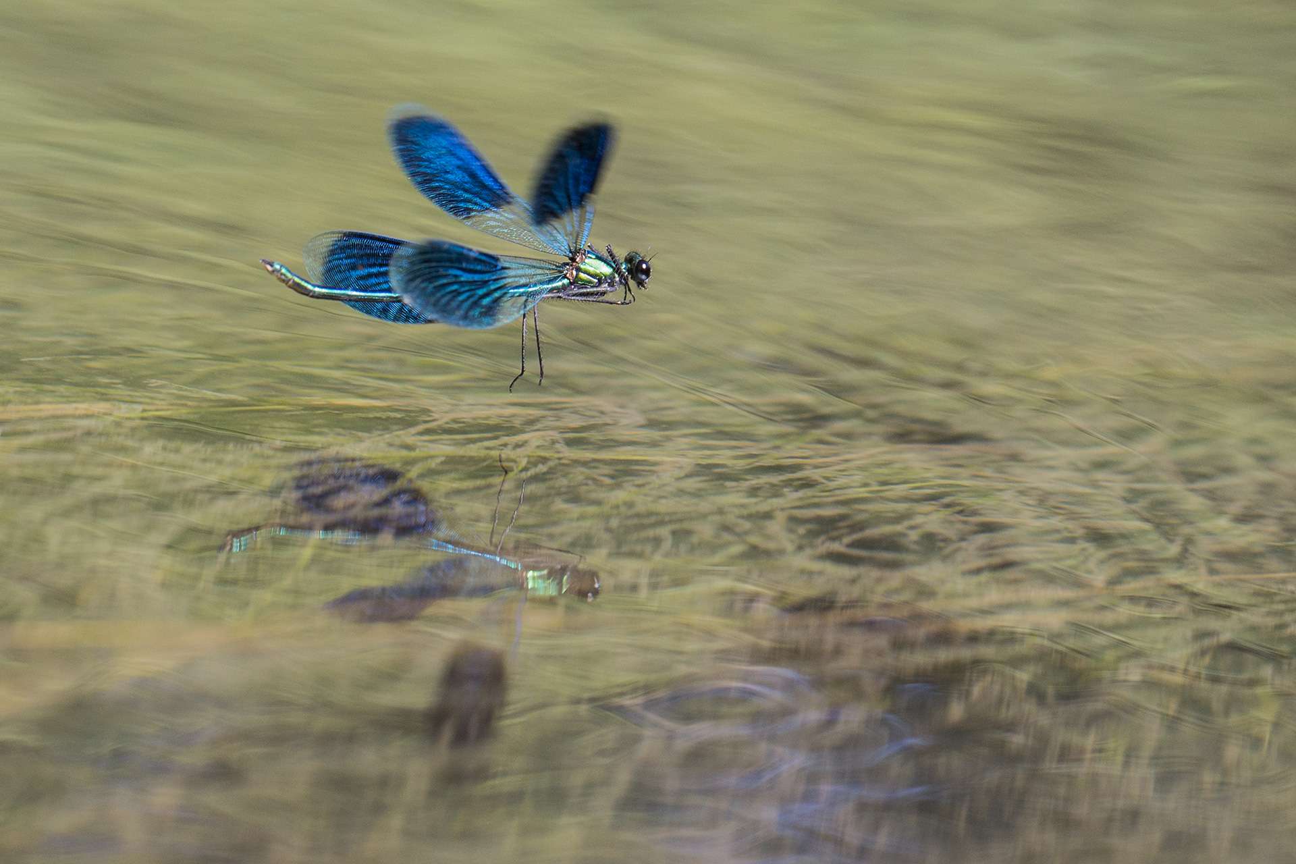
Q: Estimate the distance from the camera to the flying damselfly.
A: 25.5cm.
Q: please estimate depth for the spot at pixel column 187, row 648
A: 16.1cm.
Q: How far does the camera sit from the spot at pixel column 744, row 133?
A: 32.6cm.
Q: Looking at this photo, what's the depth of the spot at pixel column 230, row 593?
A: 17.0cm.
